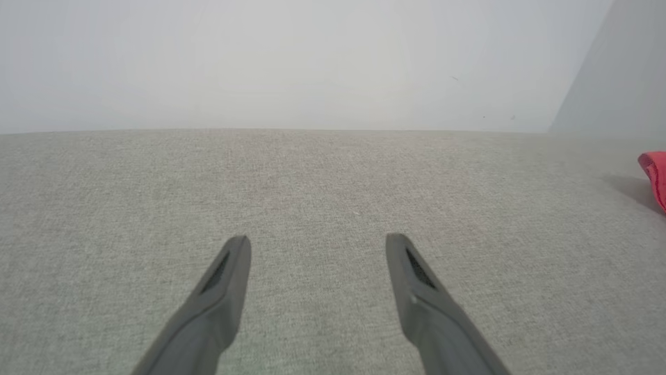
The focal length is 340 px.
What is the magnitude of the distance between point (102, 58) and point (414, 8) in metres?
0.424

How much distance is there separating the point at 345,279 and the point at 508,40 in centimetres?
52.6

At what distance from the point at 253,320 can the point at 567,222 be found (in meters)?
0.240

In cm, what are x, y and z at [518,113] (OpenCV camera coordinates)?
(34.1, -13.6, 63.7)

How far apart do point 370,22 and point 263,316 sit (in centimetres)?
43.9

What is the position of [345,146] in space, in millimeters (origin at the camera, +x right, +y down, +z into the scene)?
(11, -40, 336)

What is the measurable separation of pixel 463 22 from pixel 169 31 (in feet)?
1.354

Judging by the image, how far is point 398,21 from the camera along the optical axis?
1.604 ft

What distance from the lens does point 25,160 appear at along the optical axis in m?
0.277

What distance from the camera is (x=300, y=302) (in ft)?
0.587

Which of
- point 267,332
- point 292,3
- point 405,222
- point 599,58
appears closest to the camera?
point 267,332

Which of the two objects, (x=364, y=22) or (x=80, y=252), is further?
(x=364, y=22)

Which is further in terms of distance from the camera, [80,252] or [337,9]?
[337,9]

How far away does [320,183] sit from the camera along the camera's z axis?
0.273m

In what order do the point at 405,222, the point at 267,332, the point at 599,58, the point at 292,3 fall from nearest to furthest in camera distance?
the point at 267,332, the point at 405,222, the point at 292,3, the point at 599,58

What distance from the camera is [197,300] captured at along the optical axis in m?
0.077

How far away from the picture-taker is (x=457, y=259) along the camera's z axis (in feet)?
0.710

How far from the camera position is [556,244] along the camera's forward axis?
23.9 centimetres

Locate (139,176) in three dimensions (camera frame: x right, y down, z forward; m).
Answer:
(-0.153, -0.009, 0.264)

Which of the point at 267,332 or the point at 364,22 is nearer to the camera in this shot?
the point at 267,332

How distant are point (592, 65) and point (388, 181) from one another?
23.73 inches

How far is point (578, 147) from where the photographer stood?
38.9cm

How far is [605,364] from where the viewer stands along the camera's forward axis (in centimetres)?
17.2
